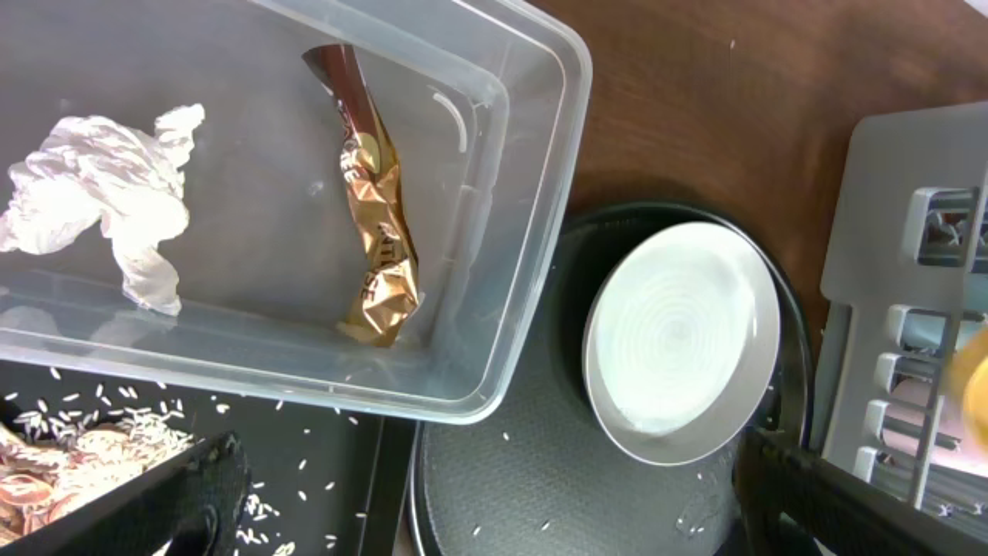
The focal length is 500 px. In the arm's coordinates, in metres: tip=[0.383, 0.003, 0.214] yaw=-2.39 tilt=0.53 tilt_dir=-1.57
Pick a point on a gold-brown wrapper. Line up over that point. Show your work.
Gold-brown wrapper: at (386, 303)
Going straight down, the gripper lands at: (361, 313)
Offset right in the picture ≈ 0.013 m
Offset up in the picture ≈ 0.005 m
Picture right, in the arm's axes = (cos(yaw), sin(yaw)) = (cos(-2.39), sin(-2.39)) = (-0.731, -0.683)
Picture up, in the arm's axes = (-sin(yaw), cos(yaw)) = (0.683, -0.731)
Move = offset right · picture right + offset up · picture up = 0.013 · (-0.731, -0.683) + 0.005 · (0.683, -0.731) = (-0.006, -0.013) m
New position = tip + move = (0.383, 0.003) + (-0.006, -0.013) = (0.377, -0.010) m
Distance to move = √((-0.006)² + (-0.013)²) = 0.014 m
Already lined up (within 0.02 m)? 0.014 < 0.02, so yes
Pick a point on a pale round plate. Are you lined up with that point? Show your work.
Pale round plate: at (681, 342)
Going straight down, the gripper lands at: (361, 313)
Offset right in the picture ≈ 0.251 m
Offset up in the picture ≈ -0.039 m
Picture right, in the arm's axes = (cos(yaw), sin(yaw)) = (cos(-2.39), sin(-2.39)) = (-0.731, -0.683)
Picture up, in the arm's axes = (-sin(yaw), cos(yaw)) = (0.683, -0.731)
Move = offset right · picture right + offset up · picture up = 0.251 · (-0.731, -0.683) + (-0.039) · (0.683, -0.731) = (-0.210, -0.143) m
New position = tip + move = (0.383, 0.003) + (-0.210, -0.143) = (0.173, -0.140) m
Distance to move = √((-0.210)² + (-0.143)²) = 0.254 m
Lined up (within 0.02 m)? 0.254 ≥ 0.02, so no
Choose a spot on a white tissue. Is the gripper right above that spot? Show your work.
White tissue: at (101, 175)
Going straight down, the gripper lands at: (361, 313)
Offset right in the picture ≈ -0.110 m
Offset up in the picture ≈ 0.067 m
Picture right, in the arm's axes = (cos(yaw), sin(yaw)) = (cos(-2.39), sin(-2.39)) = (-0.731, -0.683)
Picture up, in the arm's axes = (-sin(yaw), cos(yaw)) = (0.683, -0.731)
Move = offset right · picture right + offset up · picture up = -0.110 · (-0.731, -0.683) + 0.067 · (0.683, -0.731) = (0.126, 0.026) m
New position = tip + move = (0.383, 0.003) + (0.126, 0.026) = (0.509, 0.029) m
Distance to move = √(0.126² + 0.026²) = 0.129 m
Lined up (within 0.02 m)? 0.129 ≥ 0.02, so no
